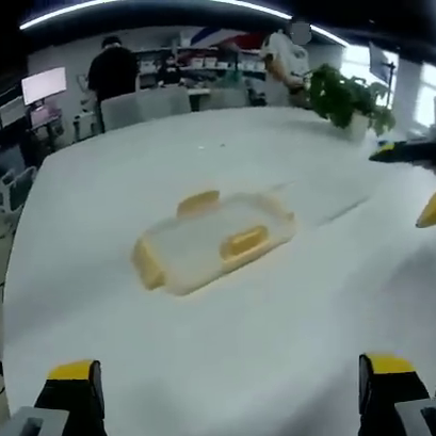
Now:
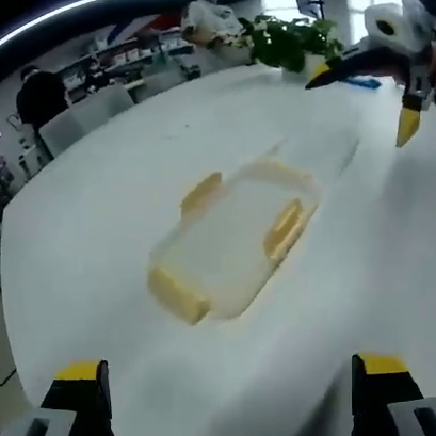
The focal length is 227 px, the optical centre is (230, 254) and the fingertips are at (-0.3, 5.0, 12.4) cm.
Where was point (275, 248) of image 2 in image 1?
[231, 257]
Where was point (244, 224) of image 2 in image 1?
[221, 234]
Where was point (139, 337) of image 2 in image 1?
[106, 286]
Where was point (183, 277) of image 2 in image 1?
[158, 256]
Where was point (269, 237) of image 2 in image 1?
[225, 245]
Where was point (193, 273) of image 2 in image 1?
[166, 255]
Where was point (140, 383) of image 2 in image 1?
[89, 318]
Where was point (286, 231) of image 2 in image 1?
[245, 247]
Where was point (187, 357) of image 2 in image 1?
[132, 311]
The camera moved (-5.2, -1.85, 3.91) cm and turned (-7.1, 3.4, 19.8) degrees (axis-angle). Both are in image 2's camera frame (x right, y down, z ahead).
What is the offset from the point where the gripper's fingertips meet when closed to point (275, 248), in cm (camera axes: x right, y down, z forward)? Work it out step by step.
Same point in image 1: (231, 257)
Lens distortion: small
With the camera's turn undone = (231, 257) rotated by (7.1, -3.4, -19.8) degrees = (214, 231)
Disparity in x = 214 - 275 = -61 px
Pixels from centre = 214 - 230 = -16 px
Depth = (focal length · move right - pixels from centre · move ahead) / disparity = (227 · (-5.2) - (-16) · 3.91) / (-61) = (-1180.4 - (-62.56)) / (-61) = -1117.84 / (-61) = 18.3 cm
Right of the camera = (x - centre x) · depth / focal length = (275 - 230) · 18.3 / 227 = 3.6 cm
Down from the camera = (y - centre y) · depth / focal length = (248 - 254) · 18.3 / 227 = -0.5 cm
Offset = (right, down, depth) - fingertips = (3.6, -0.5, 18.3) - (-0.3, 5.0, 12.4) = (3.9, -5.5, 5.9) cm
Would the fingertips close on that exact spot? no
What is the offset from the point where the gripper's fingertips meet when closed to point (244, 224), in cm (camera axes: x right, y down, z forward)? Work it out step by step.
Same point in image 1: (221, 234)
Lens distortion: small
With the camera's turn undone = (221, 234) rotated by (7.1, -3.4, -19.8) degrees = (196, 212)
Disparity in x = 196 - 244 = -48 px
Pixels from centre = 196 - 230 = -34 px
Depth = (focal length · move right - pixels from centre · move ahead) / disparity = (227 · (-5.2) - (-34) · 3.91) / (-48) = (-1180.4 - (-132.94)) / (-48) = -1047.46 / (-48) = 21.8 cm
Right of the camera = (x - centre x) · depth / focal length = (244 - 230) · 21.8 / 227 = 1.3 cm
Down from the camera = (y - centre y) · depth / focal length = (224 - 254) · 21.8 / 227 = -2.9 cm
Offset = (right, down, depth) - fingertips = (1.3, -2.9, 21.8) - (-0.3, 5.0, 12.4) = (1.6, -7.9, 9.4) cm
Would the fingertips close on that exact spot? no
